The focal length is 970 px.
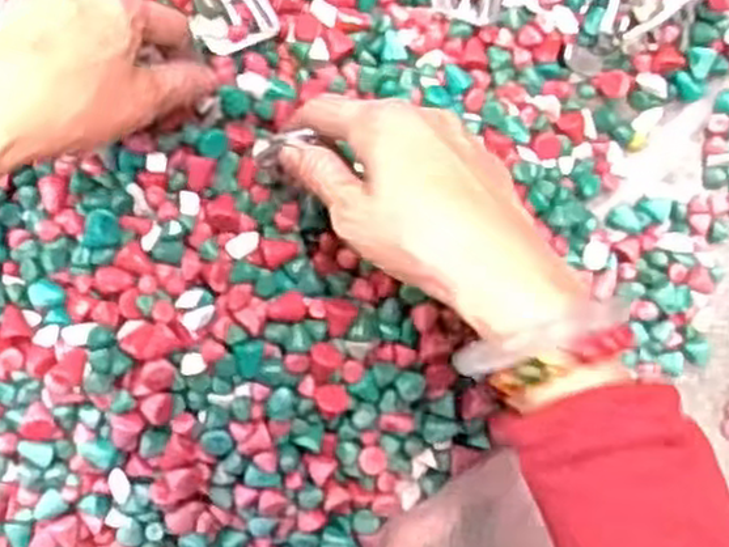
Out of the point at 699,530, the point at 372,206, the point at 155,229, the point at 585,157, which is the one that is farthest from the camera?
the point at 585,157

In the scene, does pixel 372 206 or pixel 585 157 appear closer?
pixel 372 206

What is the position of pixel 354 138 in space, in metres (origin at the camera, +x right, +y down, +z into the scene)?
(-0.004, -0.054, 0.384)

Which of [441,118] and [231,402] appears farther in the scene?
[231,402]

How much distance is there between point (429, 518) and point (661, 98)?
0.804 feet

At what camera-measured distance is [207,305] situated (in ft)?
1.42

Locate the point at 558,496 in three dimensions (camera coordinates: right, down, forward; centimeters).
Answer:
(6.4, 7.4, 33.2)

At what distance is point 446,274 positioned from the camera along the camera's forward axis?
13.72 inches

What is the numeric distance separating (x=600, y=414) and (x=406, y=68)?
22.8 centimetres

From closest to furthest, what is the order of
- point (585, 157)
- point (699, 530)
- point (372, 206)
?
point (699, 530), point (372, 206), point (585, 157)

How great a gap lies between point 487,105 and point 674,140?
0.10m

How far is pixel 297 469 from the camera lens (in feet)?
1.50

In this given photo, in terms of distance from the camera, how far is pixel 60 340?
42.7cm

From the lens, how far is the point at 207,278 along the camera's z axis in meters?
0.43

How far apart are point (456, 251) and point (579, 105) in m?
0.20

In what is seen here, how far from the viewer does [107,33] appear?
360 millimetres

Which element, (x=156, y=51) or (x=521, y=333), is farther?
(x=156, y=51)

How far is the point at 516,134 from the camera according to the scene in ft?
1.62

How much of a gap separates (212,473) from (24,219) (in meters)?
0.15

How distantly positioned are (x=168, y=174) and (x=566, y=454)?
0.720 ft

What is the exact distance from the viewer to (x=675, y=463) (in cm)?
31.6

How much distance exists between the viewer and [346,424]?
1.508 ft

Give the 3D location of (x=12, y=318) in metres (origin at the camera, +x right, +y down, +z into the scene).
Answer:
(-0.157, 0.020, 0.425)
